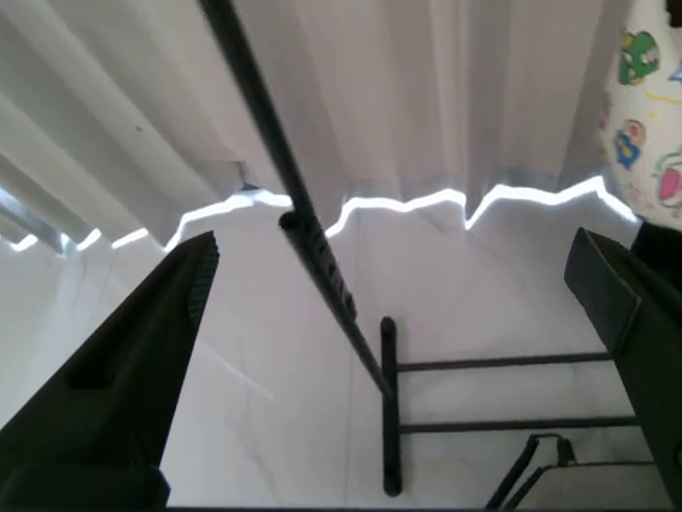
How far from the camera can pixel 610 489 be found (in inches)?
27.48

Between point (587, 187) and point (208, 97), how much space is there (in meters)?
1.06

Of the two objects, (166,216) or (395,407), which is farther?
(166,216)

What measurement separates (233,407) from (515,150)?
103.7 cm

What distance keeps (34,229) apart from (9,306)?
0.26 m

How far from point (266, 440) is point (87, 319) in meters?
0.69

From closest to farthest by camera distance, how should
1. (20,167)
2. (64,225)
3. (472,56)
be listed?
(472,56) < (20,167) < (64,225)

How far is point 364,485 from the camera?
1.03 metres

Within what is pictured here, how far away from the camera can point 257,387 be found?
120.0cm

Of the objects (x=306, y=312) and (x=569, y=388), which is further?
(x=306, y=312)

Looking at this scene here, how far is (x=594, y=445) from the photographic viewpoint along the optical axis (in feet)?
3.20

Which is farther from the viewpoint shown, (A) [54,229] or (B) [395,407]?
(A) [54,229]

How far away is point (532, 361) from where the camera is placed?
1089mm

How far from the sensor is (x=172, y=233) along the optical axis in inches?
58.81

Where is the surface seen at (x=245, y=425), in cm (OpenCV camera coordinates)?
(-23.8, 42.3, 115.6)

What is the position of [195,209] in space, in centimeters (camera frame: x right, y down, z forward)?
(-47.6, -15.1, 152.9)

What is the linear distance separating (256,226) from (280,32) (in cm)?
63.8

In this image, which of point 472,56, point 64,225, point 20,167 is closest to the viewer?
point 472,56

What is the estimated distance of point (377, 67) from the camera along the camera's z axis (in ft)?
3.44

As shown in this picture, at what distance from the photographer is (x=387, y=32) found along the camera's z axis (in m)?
0.97

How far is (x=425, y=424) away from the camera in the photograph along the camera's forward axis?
1.07 meters

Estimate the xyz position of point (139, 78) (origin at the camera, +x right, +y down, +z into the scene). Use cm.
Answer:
(-47.7, -42.1, 110.7)

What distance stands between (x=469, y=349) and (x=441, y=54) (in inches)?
27.34
